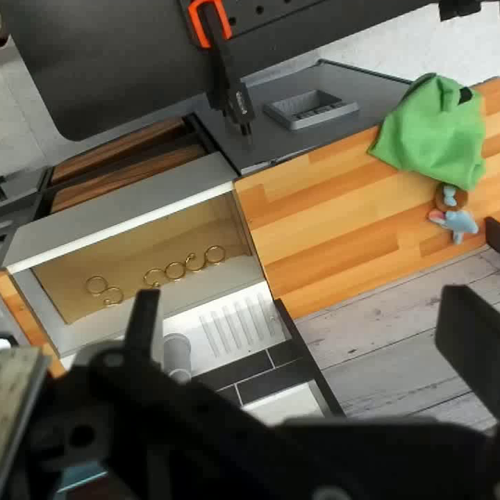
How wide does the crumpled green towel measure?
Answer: 14.3 centimetres or so.
